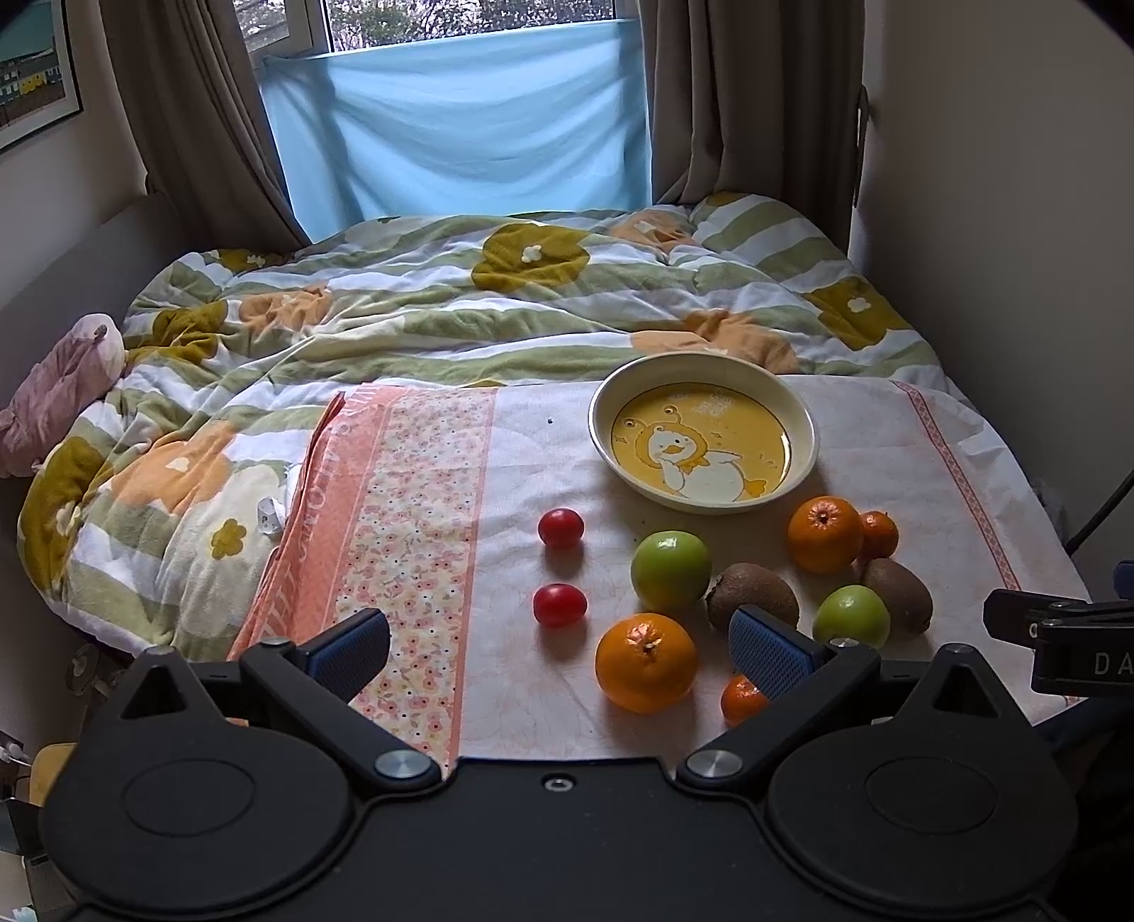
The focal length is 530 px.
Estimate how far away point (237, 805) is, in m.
0.046
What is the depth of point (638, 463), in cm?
44.9
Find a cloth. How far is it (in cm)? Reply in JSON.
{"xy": [753, 84], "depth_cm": 97.2}
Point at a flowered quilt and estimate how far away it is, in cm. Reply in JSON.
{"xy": [151, 523], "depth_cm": 66.8}
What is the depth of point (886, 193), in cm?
106.1
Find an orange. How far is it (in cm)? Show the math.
Position in the image: (647, 657)
Edge pixels: (598, 683), (693, 642)
Apparent size = √((693 - 598)² + (683 - 642)²) = 103 px
Physical size ≈ 6.1 cm
Depth = focal length × physical size / apparent size = 530 × 6.1 / 103 = 31.4 cm
